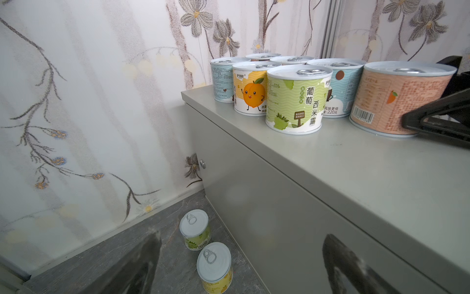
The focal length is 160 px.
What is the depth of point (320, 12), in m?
0.686
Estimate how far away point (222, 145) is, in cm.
28.8
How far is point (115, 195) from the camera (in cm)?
49.2
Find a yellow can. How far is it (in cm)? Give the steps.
Position in the image: (214, 259)
Edges: (197, 270), (231, 266)
Size in the image = √((231 - 197)² + (270 - 266)²) = 34 px
Real size ≈ 7.3 cm
Depth = focal length · real size / size in the image = 160 · 7.3 / 34 = 34.4 cm
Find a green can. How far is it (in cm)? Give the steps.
Position in the image: (297, 84)
Edges: (267, 98), (326, 100)
Size in the image = √((326 - 267)² + (100 - 98)²) = 59 px
Real size ≈ 6.5 cm
Depth = focal length · real size / size in the image = 160 · 6.5 / 59 = 17.6 cm
